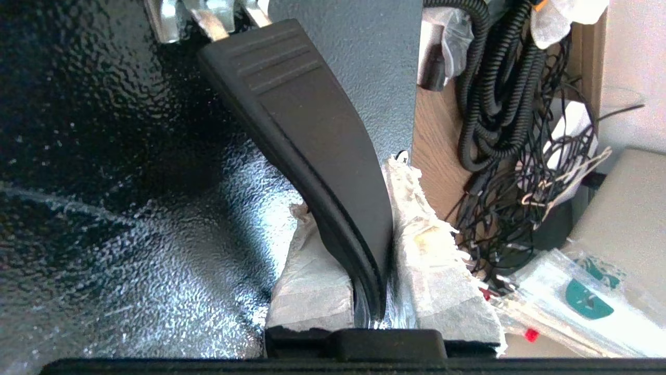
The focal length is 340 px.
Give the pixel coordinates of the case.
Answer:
(103, 156)

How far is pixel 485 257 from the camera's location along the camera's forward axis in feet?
2.781

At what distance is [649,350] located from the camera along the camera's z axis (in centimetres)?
62.0

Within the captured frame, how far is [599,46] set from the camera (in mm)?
598

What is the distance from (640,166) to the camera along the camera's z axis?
3.000 ft
